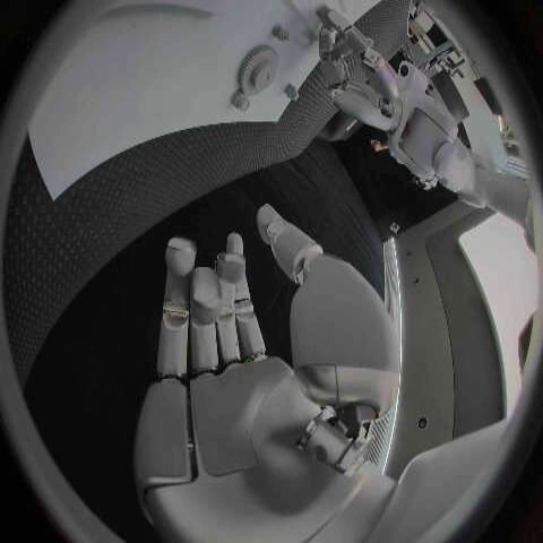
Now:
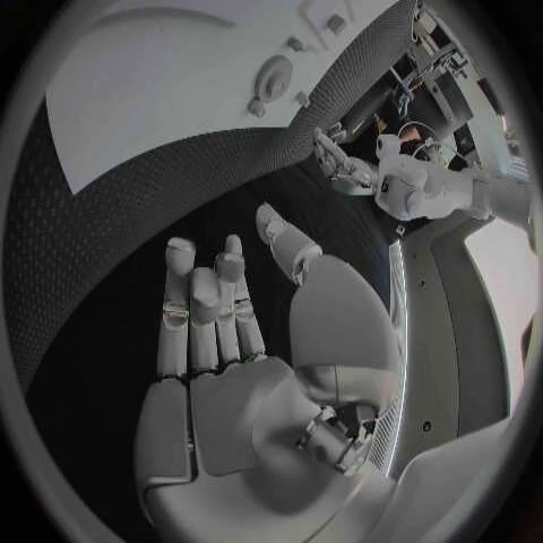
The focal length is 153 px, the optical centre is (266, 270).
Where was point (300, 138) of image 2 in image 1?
[290, 134]
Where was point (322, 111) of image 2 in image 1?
[314, 106]
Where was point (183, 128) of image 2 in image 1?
[165, 123]
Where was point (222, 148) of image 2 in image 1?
[207, 143]
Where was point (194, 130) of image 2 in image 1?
[175, 125]
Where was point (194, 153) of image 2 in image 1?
[177, 148]
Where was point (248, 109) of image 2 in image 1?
[231, 102]
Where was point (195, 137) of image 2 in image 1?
[177, 132]
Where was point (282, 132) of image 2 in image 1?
[270, 127]
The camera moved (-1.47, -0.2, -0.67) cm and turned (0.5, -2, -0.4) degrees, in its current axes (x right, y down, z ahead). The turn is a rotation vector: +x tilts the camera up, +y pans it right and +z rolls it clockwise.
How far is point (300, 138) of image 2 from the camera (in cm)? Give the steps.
Match in image 1: (290, 134)
Lens distortion: too large to triangulate
Depth by eye ≈ 43.3 cm
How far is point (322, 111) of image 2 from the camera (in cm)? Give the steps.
Match in image 1: (314, 106)
Lens distortion: too large to triangulate
Depth by eye ≈ 35.0 cm
